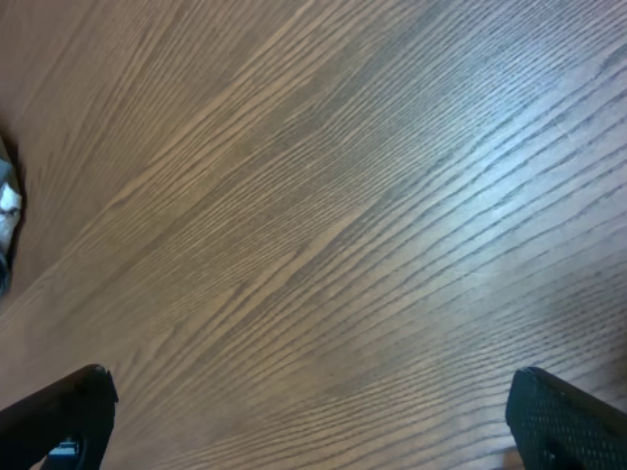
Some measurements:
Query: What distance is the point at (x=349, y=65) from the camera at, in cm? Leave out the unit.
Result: 31.4
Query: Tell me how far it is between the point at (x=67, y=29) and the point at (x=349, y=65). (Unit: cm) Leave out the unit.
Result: 40.7
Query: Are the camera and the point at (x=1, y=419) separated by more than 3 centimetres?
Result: Yes
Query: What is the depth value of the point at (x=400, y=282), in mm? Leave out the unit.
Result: 303
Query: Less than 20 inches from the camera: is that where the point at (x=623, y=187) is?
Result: Yes
